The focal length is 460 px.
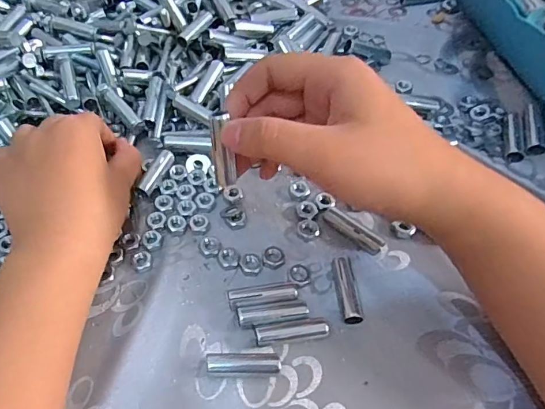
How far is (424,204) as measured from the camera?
0.723 ft

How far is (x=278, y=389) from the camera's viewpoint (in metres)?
0.246

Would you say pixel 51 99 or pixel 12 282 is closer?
pixel 12 282

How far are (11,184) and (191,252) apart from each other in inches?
4.59

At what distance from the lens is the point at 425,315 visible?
280 millimetres

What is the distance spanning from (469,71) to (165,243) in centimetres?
28.7

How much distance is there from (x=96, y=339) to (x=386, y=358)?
160mm

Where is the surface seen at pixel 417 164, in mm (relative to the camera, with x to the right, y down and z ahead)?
(60, -17, 215)

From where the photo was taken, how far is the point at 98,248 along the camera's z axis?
234 millimetres

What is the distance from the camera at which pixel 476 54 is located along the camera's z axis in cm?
43.0

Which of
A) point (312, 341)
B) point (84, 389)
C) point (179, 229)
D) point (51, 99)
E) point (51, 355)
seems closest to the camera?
point (51, 355)

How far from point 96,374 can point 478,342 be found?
208 millimetres

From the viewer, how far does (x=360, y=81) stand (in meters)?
0.225

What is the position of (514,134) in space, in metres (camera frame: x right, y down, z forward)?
(0.163, -0.049, 0.363)

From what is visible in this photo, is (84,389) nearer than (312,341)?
Yes

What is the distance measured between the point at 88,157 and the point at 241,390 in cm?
15.3

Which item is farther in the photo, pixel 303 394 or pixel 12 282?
pixel 303 394

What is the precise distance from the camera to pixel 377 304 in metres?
0.281

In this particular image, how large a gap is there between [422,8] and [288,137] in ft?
1.056

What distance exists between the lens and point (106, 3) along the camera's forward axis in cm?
42.6

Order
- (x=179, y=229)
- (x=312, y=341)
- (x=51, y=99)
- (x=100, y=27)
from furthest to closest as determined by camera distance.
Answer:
(x=100, y=27), (x=51, y=99), (x=179, y=229), (x=312, y=341)

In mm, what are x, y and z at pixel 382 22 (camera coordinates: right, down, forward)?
(94, -164, 447)

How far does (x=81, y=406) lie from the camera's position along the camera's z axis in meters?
0.227
